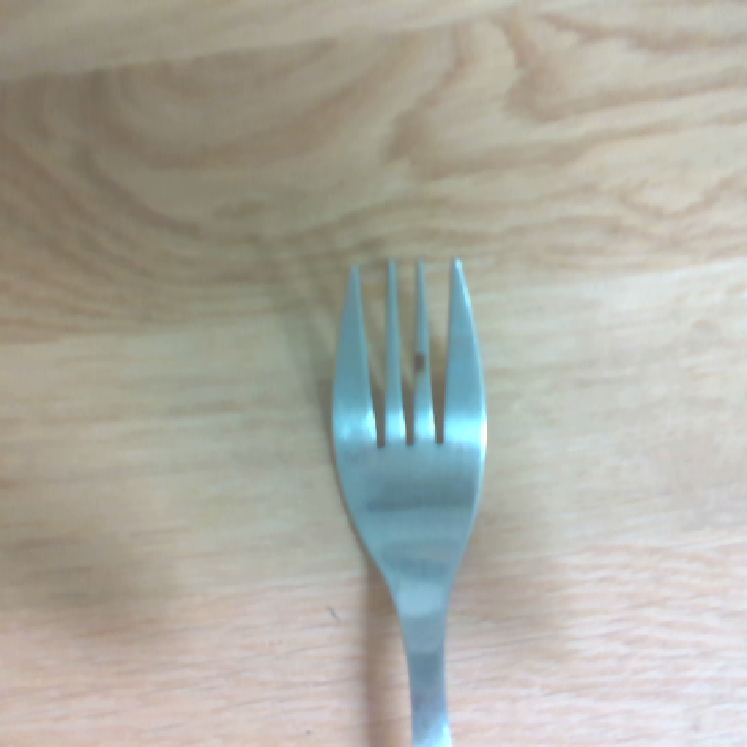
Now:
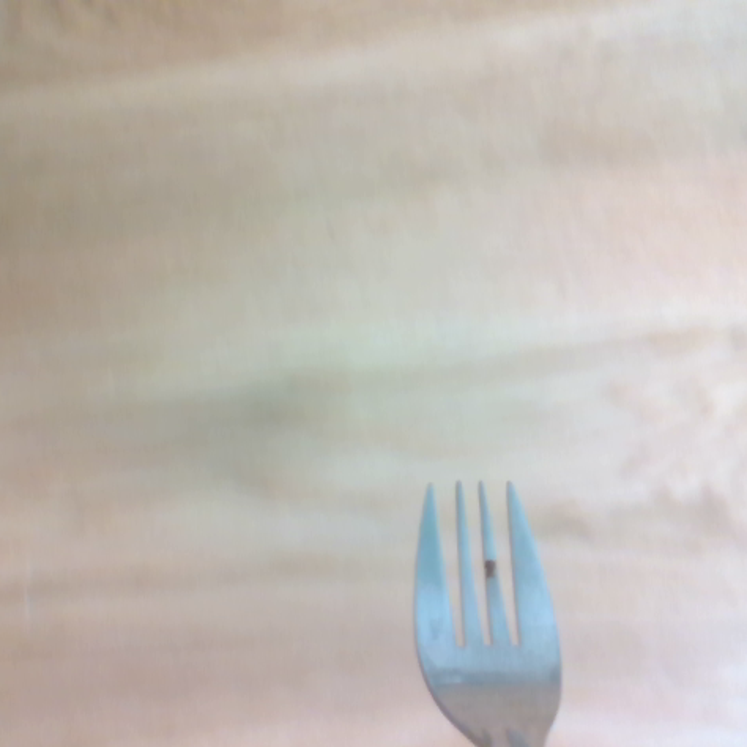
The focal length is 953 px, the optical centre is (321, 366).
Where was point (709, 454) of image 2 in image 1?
out of view
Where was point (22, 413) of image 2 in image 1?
out of view
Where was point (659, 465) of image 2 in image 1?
out of view
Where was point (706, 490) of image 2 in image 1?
out of view
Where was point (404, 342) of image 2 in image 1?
out of view
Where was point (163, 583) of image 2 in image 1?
out of view
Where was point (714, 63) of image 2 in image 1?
out of view
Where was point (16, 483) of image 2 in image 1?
out of view
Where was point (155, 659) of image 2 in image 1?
out of view
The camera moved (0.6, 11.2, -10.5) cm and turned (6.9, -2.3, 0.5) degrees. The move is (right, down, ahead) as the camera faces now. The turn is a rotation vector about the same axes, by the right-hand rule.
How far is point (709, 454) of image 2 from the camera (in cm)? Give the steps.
Match in image 1: out of view, so can't triangulate
Depth by eye: about 26.5 cm
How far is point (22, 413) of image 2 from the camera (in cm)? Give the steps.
Match in image 1: out of view, so can't triangulate
Depth by eye: about 27.7 cm
